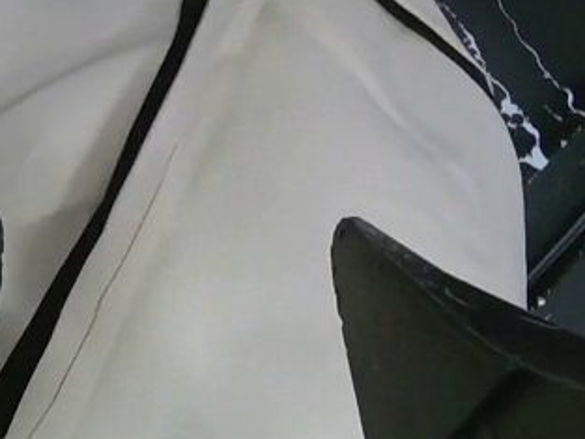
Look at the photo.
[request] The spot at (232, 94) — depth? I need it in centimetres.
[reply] 25.3 centimetres
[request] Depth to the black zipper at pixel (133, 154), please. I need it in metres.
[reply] 0.236 metres
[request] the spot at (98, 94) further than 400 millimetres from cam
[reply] nope
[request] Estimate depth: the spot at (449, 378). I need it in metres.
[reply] 0.093 metres
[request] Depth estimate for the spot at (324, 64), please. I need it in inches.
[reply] 10.6 inches
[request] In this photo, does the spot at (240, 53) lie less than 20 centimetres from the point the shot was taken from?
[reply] nope
